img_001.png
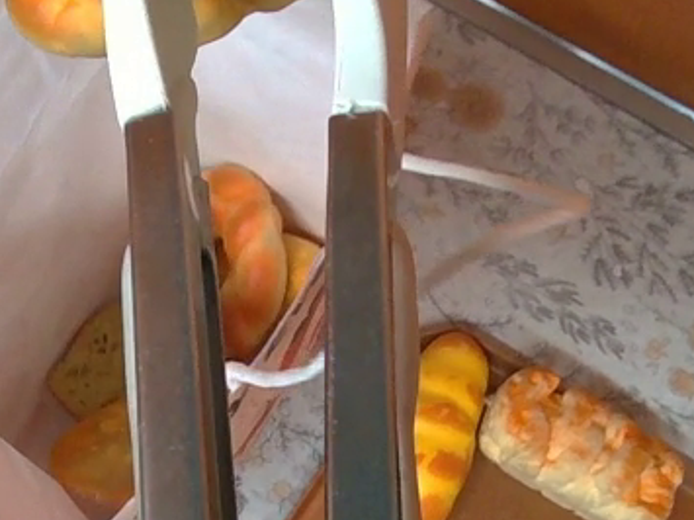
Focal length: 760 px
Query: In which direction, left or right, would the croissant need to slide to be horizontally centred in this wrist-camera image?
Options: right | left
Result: left
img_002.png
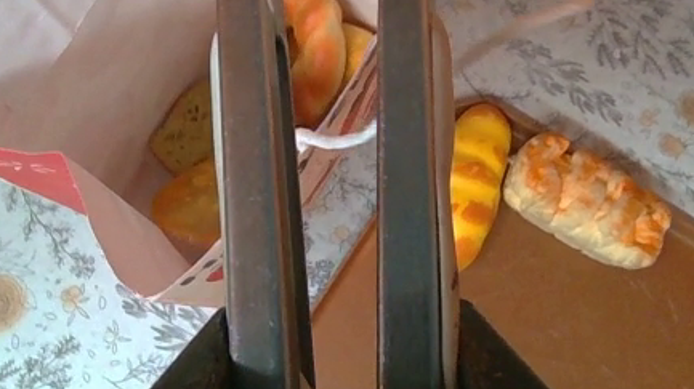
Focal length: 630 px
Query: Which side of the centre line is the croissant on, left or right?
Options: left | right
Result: right
